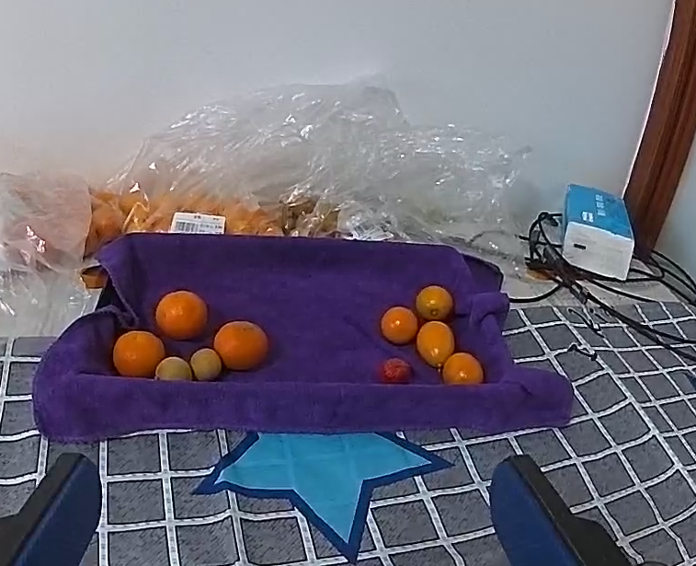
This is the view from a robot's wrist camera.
[request] From where this photo was taken, how far away is the small red fruit @ (393, 370)?
a) 8.4 inches b) 17.0 inches
[reply] b
[request] I want to know how far the purple towel @ (305, 397) is from the camera.
a) 15.0 inches b) 10.3 inches c) 21.7 inches
[reply] a
[request] Going by depth from the camera, is the surface at (74, 39) the nearer one relative to the surface at (573, 253)?
a) No b) Yes
[reply] b
[request] Quick sanity check: the surface at (110, 248) more than 40 inches out from the camera?
a) No b) Yes
[reply] a
